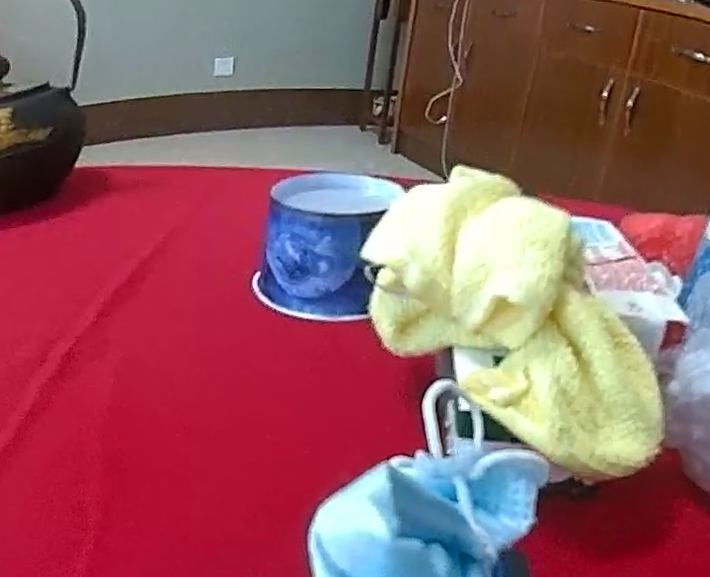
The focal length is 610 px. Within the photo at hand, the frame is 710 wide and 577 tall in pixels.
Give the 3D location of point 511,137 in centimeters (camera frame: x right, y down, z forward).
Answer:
(46.0, -47.6, 177.8)

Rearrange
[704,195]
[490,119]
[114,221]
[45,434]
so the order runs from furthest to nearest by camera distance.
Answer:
[490,119]
[704,195]
[114,221]
[45,434]

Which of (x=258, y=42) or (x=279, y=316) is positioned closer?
(x=279, y=316)

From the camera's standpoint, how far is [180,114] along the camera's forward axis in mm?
2563

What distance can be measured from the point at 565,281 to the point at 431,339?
4.9cm

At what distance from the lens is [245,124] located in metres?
2.708

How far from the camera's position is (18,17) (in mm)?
2078

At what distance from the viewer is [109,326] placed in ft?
0.904

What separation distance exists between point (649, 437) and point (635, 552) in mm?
40

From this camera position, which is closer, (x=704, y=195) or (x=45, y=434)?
(x=45, y=434)

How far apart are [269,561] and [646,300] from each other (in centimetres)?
16.8

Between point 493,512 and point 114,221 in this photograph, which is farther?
point 114,221

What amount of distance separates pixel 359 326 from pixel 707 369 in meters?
0.157

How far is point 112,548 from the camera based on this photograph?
0.525 ft

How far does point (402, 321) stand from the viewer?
0.204 m

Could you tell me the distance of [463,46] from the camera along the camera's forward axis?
1938 mm

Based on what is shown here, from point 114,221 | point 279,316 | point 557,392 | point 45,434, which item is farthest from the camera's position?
point 114,221

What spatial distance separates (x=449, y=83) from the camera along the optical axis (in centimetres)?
203.7

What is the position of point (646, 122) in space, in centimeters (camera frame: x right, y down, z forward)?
(67.2, -43.0, 129.4)

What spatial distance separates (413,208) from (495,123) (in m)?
1.759

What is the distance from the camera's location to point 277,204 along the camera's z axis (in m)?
0.287

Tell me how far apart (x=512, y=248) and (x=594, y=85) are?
1472 millimetres

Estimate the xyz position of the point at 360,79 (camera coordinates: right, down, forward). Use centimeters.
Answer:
(0.4, -101.9, 281.4)
